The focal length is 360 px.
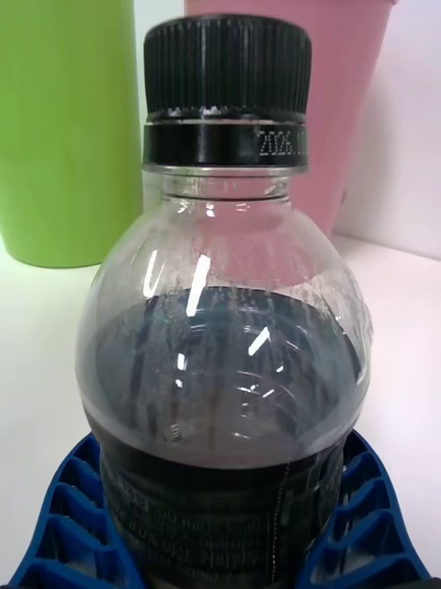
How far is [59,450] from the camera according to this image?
199 millimetres

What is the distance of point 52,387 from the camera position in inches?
9.24

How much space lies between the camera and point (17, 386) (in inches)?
9.18

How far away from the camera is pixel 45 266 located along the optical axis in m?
0.355

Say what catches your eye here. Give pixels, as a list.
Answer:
- black cap (227, 64)

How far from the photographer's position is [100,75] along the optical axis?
284 mm

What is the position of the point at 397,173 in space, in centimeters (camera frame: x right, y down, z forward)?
(19.7, -13.5, 39.0)

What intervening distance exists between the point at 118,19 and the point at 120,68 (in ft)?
0.107

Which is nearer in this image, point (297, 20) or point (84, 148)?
point (297, 20)

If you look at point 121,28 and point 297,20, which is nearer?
point 297,20

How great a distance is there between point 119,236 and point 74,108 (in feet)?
0.403

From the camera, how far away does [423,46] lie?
0.330m

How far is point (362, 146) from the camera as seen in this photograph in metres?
0.394

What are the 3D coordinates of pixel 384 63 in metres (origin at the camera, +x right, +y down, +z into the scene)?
(0.164, -0.229, 0.349)

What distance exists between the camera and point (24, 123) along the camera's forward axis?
28.0 cm

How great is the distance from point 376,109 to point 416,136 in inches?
1.95

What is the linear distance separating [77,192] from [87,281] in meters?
0.081

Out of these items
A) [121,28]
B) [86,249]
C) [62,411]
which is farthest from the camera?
[86,249]
